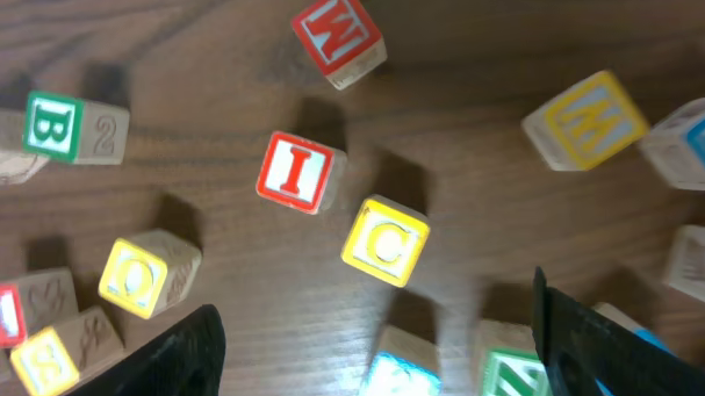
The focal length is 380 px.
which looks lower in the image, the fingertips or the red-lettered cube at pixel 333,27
In the image, the fingertips appear lower than the red-lettered cube at pixel 333,27.
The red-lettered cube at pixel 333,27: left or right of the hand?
With respect to the fingers, the red-lettered cube at pixel 333,27 is located on the left.
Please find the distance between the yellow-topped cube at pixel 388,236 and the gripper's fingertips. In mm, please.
The yellow-topped cube at pixel 388,236 is located 70 mm from the end effector's fingertips.
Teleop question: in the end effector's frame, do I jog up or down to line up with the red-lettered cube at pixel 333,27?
In the tool frame, the vertical direction toward the red-lettered cube at pixel 333,27 is up.
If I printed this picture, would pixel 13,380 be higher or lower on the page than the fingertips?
Pixel 13,380 is lower in the picture.
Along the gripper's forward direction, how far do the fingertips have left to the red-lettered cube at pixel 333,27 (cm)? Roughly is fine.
The forward distance from the fingertips along the gripper's pointing direction to the red-lettered cube at pixel 333,27 is 10 cm.
